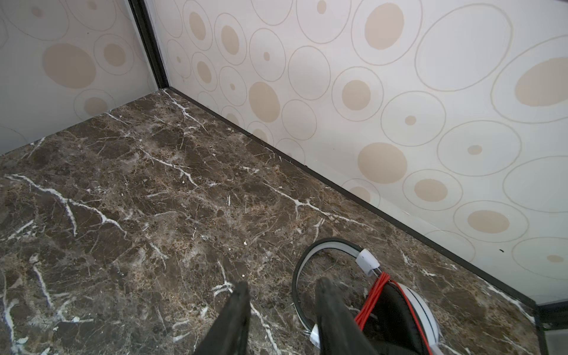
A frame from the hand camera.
From the lens, pixel (170,281) is about 34 cm away.
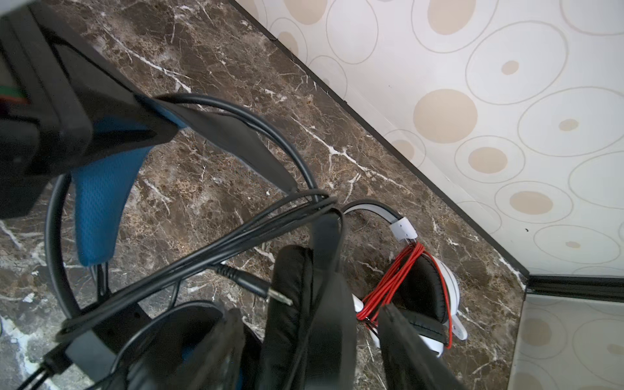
From the lens, pixel (488,370) is about 39 cm away.
